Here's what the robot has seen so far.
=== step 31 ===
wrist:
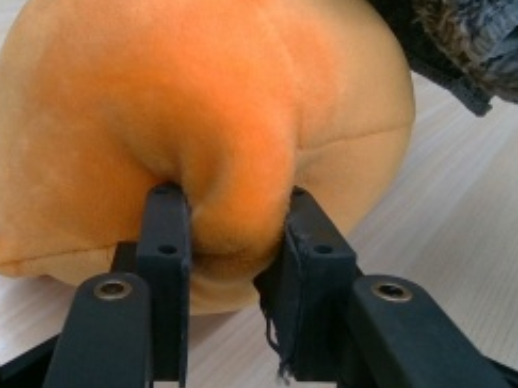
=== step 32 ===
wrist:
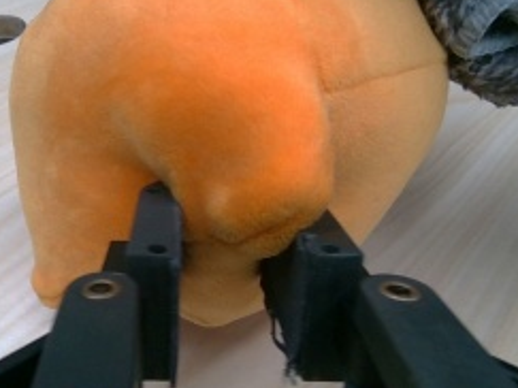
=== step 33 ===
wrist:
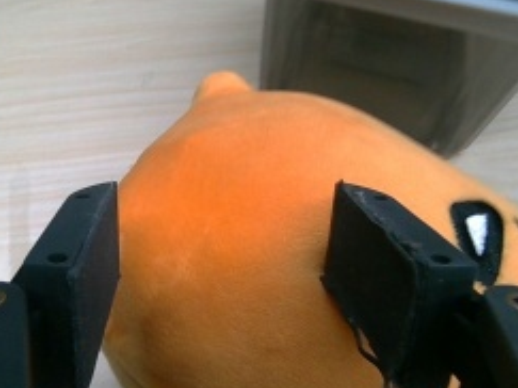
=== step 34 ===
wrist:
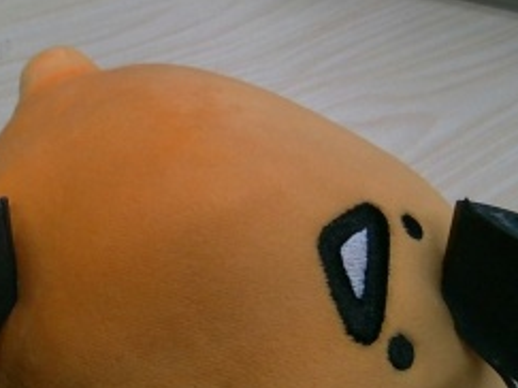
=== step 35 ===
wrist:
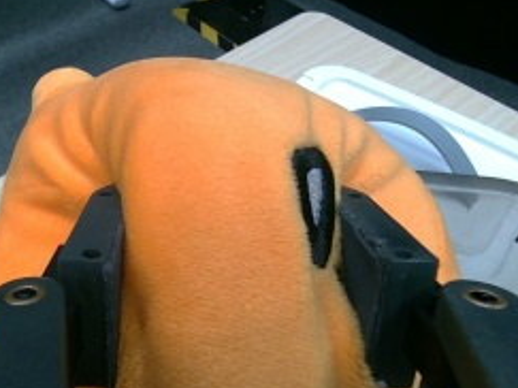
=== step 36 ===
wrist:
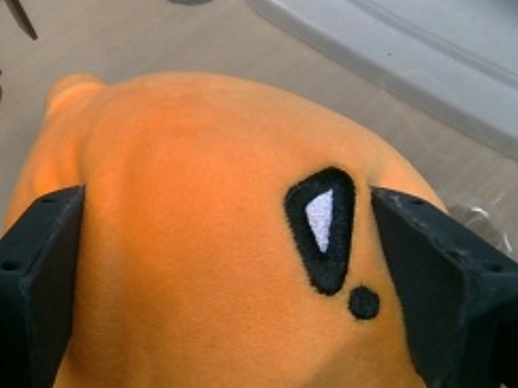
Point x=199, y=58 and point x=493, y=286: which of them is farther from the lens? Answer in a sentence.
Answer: I'd go with point x=199, y=58.
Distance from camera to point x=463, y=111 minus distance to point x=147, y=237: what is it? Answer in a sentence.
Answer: It's 17.7 cm deeper.
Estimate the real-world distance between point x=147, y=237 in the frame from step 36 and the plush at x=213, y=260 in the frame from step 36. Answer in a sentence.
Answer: I'd say 1.4 cm.
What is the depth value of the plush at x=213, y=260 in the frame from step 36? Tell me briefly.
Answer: Roughly 9.2 cm.
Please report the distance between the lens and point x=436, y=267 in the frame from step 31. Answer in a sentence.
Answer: The camera is 22.2 cm from point x=436, y=267 in the frame from step 31.
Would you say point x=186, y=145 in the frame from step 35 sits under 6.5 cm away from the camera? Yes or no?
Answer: No
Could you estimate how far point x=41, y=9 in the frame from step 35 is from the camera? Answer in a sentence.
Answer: Point x=41, y=9 in the frame from step 35 sits about 163.9 cm away.
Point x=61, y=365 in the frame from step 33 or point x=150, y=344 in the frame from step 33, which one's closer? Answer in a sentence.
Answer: That would be point x=61, y=365 in the frame from step 33.
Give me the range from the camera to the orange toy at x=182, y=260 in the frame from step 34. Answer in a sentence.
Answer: I'd estimate 8.3 cm.
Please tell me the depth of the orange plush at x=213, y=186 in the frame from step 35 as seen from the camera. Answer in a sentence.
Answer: It's roughly 8.1 cm from the lens.
